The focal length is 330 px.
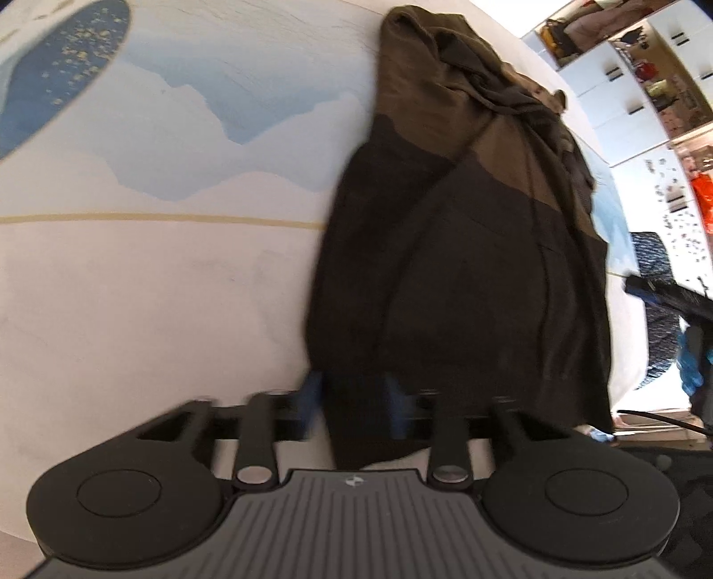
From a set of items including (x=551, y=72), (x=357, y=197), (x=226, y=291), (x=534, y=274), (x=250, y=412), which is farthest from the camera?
(x=551, y=72)

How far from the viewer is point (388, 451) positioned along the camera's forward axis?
0.520ft

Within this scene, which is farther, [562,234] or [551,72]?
[551,72]

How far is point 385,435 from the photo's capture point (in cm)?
15.9

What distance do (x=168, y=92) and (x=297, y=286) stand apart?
0.143 m

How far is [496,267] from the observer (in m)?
0.227

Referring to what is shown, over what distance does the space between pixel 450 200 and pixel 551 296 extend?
13.0cm

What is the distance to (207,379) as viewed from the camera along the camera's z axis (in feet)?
0.444

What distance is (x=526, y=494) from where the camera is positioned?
0.048 metres

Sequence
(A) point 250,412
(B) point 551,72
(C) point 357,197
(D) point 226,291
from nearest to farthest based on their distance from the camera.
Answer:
1. (A) point 250,412
2. (D) point 226,291
3. (C) point 357,197
4. (B) point 551,72

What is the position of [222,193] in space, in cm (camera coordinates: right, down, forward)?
(-6.7, -5.2, 15.6)

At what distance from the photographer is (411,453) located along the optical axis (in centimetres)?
16.5

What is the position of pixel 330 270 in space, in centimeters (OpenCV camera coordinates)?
(-1.2, -1.3, 17.3)

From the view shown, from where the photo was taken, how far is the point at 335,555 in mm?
38

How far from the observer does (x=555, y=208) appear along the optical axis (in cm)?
30.3

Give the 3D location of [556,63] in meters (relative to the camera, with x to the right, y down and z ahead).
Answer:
(1.623, -1.866, 1.819)

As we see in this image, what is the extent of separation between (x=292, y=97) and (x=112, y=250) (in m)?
0.144

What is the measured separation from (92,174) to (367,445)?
0.197 meters

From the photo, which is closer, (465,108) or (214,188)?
(214,188)

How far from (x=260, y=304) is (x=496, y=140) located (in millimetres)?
262

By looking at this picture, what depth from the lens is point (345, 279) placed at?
175mm

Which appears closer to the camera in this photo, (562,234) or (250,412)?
(250,412)

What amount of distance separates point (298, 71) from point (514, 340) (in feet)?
0.810
